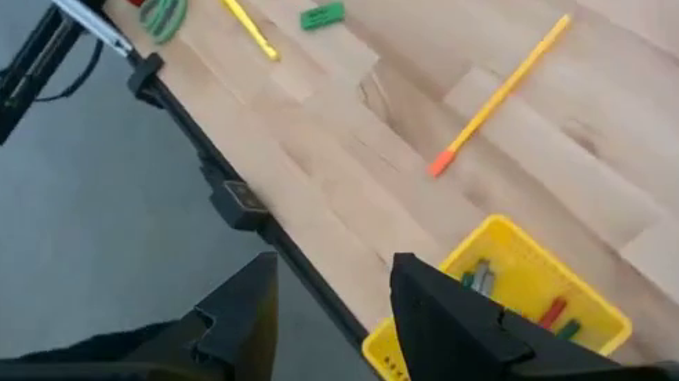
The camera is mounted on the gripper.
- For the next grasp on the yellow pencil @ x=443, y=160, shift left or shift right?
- Right.
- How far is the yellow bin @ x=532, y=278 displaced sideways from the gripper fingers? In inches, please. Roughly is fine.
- 7in to the right.
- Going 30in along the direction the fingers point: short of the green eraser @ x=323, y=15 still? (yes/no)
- No.
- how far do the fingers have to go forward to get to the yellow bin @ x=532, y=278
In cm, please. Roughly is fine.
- 22cm.
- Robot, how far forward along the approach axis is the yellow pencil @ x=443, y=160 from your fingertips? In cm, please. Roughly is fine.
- 29cm.
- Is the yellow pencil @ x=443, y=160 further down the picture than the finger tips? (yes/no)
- No.
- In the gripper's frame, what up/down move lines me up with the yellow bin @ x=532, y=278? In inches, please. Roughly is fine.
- 5in down.
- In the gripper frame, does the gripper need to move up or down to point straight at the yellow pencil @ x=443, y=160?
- Down.
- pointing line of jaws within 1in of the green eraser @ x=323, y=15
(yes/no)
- No.
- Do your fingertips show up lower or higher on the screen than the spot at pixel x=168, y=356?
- Higher.
